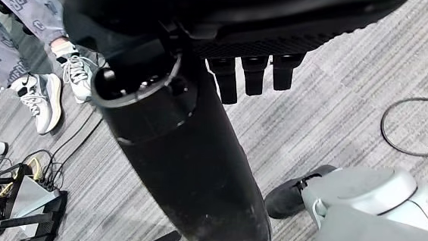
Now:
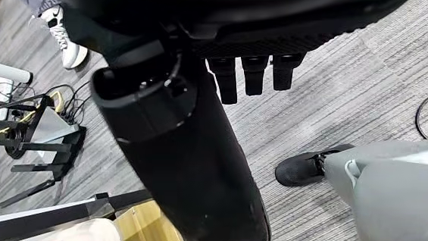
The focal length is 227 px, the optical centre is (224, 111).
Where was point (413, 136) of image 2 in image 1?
[384, 147]
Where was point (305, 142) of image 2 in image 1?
[287, 169]
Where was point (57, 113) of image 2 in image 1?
[35, 181]
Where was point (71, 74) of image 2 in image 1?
[47, 138]
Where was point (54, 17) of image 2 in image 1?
[24, 86]
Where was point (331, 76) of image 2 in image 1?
[297, 103]
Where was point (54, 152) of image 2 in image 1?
[36, 224]
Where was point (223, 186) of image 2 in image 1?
on the gripper
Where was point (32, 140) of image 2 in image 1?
[12, 215]
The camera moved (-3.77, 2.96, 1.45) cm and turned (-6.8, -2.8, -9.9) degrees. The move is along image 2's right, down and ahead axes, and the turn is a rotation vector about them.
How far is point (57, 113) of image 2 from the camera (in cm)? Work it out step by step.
Same point in image 1: (35, 181)
Lens distortion: small
Without the rotation = (35, 181) rotated by (6.8, 2.8, 9.9) degrees = (50, 120)
Shift in x = 50 - 57 = -7 px, too small to triangulate
Estimated depth: about 86.4 cm
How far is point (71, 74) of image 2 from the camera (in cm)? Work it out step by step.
Same point in image 1: (47, 138)
Lens distortion: small
Without the rotation = (47, 138) rotated by (6.8, 2.8, 9.9) degrees = (64, 82)
Shift in y = 82 - 74 = 8 px, too small to triangulate
Estimated depth: about 88.5 cm
